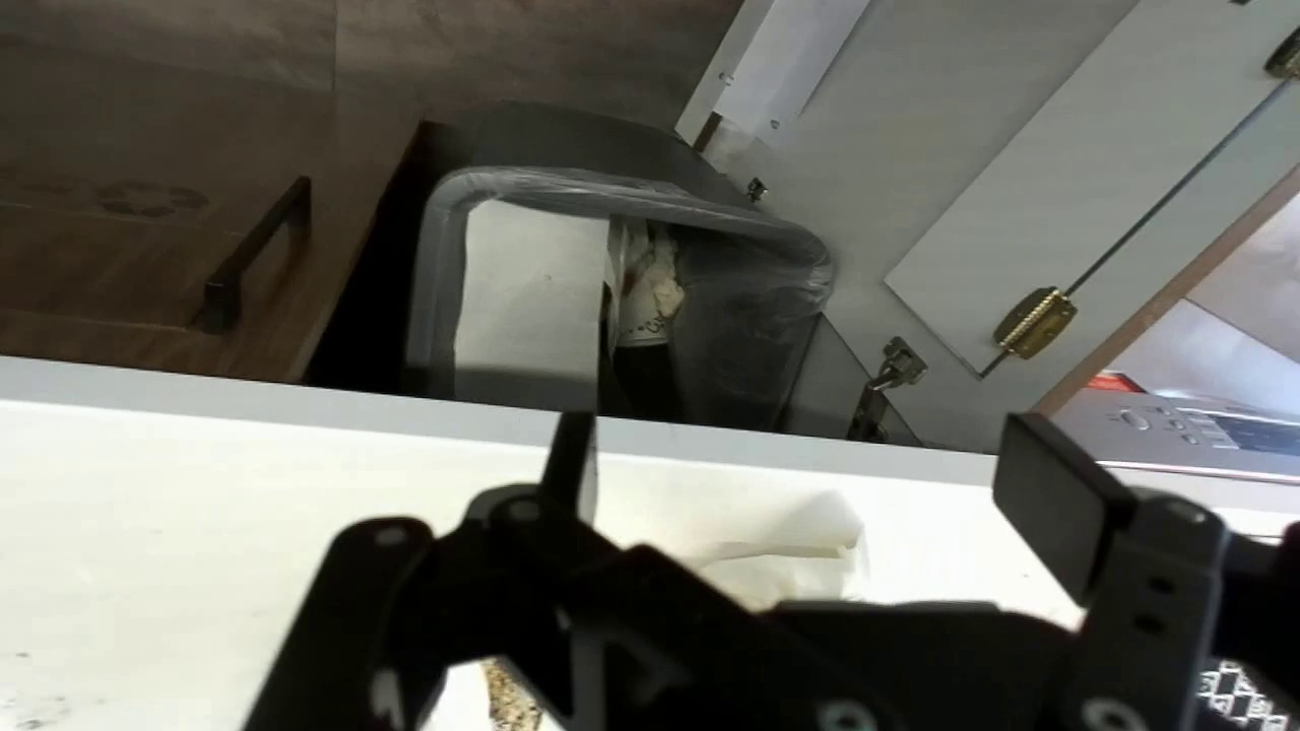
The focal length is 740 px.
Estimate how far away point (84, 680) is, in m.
0.44
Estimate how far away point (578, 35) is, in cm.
111.3
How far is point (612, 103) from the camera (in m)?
1.17
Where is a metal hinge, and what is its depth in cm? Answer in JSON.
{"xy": [1044, 311], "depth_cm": 53.4}
